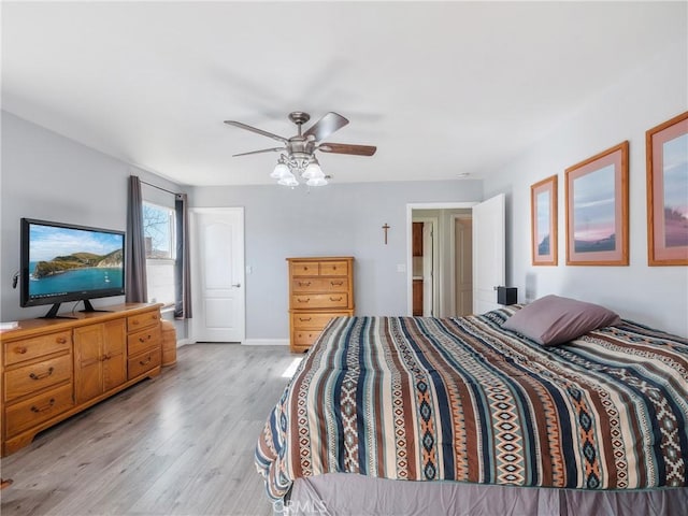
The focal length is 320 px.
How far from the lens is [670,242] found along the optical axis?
173cm

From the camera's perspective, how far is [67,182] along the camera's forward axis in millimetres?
3027

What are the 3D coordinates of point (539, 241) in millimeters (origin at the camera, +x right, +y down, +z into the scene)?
(1898, -162, 3119)

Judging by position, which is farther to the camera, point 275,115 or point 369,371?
point 275,115

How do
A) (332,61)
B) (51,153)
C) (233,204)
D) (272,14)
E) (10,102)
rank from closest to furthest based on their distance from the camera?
(272,14)
(332,61)
(10,102)
(51,153)
(233,204)

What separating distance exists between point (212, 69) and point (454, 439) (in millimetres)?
2328

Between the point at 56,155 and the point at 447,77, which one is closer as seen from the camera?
the point at 447,77

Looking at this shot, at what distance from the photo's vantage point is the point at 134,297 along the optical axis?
3.73 metres

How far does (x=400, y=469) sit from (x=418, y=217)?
17.4 ft

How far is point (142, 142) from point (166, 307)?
235 centimetres

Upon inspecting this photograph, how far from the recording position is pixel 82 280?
289 cm

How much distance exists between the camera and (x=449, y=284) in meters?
5.80

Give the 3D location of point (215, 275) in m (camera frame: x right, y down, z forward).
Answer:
(-2.02, 0.28, 5.05)

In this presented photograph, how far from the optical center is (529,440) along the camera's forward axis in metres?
1.25

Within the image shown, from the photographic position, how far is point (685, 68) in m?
1.68

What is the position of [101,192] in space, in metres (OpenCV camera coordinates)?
(-2.60, -0.70, 3.43)

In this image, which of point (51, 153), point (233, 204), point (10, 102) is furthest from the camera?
point (233, 204)

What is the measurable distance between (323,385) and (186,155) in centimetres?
314

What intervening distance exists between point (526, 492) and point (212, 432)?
2.07 metres

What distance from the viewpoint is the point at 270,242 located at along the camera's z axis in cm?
490

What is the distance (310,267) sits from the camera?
4426mm

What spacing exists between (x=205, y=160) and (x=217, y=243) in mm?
1657

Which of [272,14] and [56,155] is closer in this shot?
[272,14]
